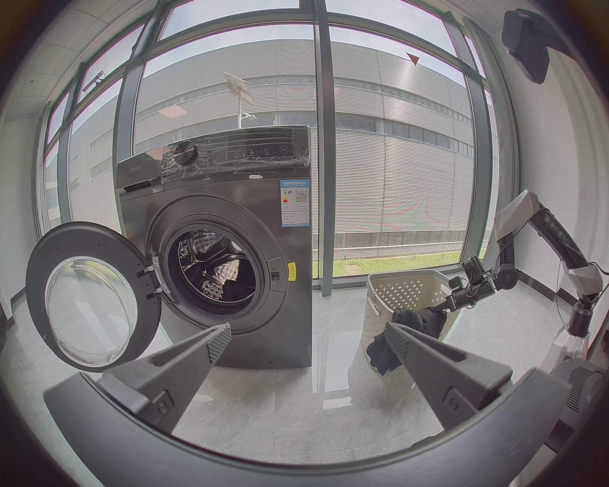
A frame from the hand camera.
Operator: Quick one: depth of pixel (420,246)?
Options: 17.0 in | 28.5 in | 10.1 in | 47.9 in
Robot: 47.9 in
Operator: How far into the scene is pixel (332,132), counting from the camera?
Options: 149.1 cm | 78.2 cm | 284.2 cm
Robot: 78.2 cm
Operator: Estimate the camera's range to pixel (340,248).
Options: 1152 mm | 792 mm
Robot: 1152 mm
